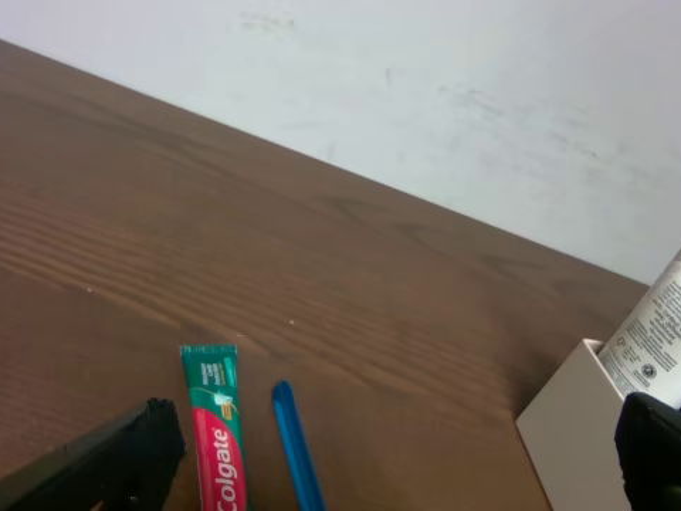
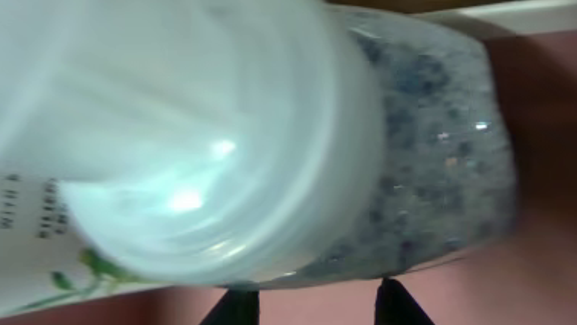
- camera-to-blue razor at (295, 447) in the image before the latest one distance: 26.8cm
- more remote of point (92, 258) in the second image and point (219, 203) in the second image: Point (92, 258) in the second image
